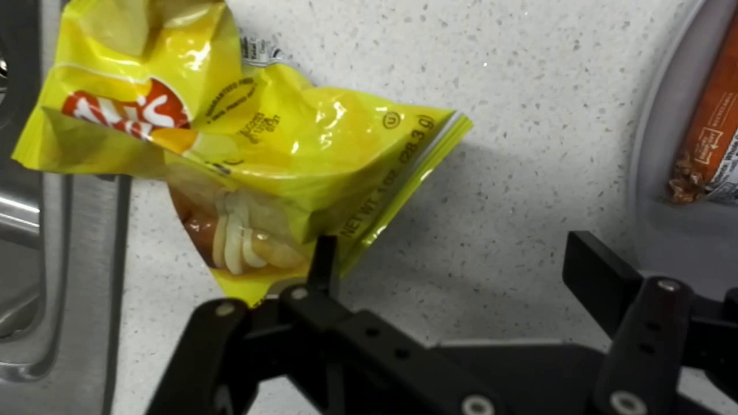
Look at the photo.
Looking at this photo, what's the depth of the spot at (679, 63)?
Approx. 0.176 meters.
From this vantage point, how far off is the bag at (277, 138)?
Approx. 0.156 meters.
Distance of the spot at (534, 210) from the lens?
Approx. 0.211 meters.
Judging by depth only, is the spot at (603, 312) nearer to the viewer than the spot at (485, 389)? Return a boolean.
False
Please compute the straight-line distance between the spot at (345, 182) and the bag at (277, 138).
Approx. 0.035 meters.
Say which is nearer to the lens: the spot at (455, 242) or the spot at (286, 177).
The spot at (286, 177).
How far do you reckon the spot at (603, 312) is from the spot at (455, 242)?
Approx. 0.093 meters.
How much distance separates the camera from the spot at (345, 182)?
Approx. 0.141 meters.
